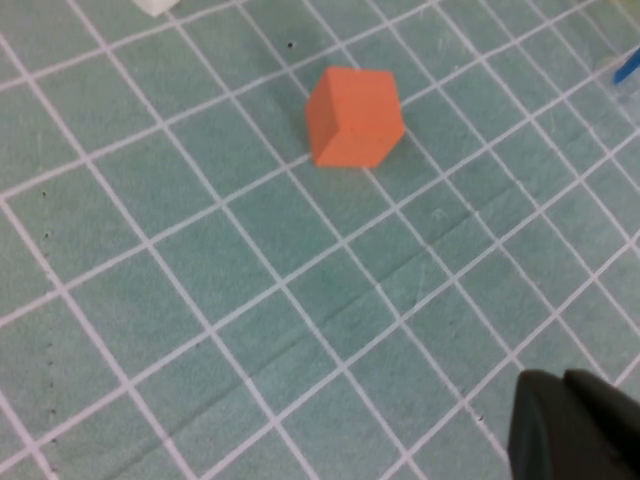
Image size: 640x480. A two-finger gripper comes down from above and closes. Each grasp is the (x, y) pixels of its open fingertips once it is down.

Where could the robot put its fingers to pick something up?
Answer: [[310, 75], [360, 188]]

